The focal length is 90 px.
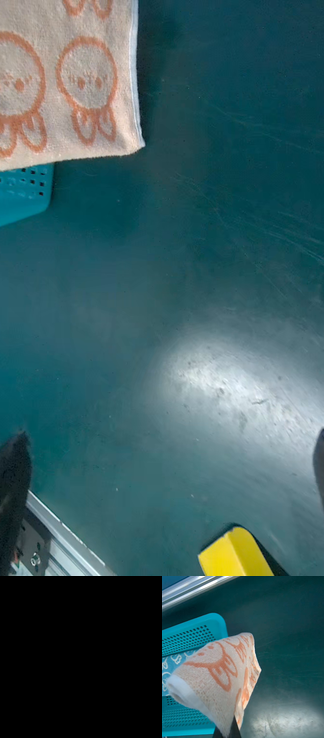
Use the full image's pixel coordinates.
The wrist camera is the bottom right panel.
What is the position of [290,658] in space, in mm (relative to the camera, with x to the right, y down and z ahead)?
(140, 5, 304)

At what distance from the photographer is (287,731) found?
30.1 centimetres

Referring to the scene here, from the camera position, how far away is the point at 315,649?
303 millimetres

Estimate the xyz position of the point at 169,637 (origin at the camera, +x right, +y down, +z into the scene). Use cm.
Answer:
(-21.2, -5.2, 22.9)

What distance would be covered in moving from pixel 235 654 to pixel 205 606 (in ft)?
0.99

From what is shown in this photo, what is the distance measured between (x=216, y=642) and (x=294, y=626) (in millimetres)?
286

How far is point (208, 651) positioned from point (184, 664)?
2.3 centimetres

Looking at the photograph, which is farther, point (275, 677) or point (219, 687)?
point (275, 677)

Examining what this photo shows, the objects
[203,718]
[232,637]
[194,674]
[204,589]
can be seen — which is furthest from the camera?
[204,589]

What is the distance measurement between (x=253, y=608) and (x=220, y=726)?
31.8 cm

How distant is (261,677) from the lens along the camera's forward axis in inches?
12.05

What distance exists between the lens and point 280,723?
30.2 cm

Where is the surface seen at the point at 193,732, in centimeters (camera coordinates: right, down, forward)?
(-12.6, 17.9, 20.5)

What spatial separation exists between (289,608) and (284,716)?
0.31 metres

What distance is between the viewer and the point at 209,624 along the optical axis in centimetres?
21.9

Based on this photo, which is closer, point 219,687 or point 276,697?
point 219,687

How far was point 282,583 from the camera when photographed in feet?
1.01

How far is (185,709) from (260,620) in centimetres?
38.3

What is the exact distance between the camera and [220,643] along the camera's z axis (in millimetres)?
95

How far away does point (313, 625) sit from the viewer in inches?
11.98

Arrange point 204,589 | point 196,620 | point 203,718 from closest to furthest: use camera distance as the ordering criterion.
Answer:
point 196,620 → point 203,718 → point 204,589

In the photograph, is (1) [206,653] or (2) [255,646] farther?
(2) [255,646]

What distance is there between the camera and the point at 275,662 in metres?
0.30
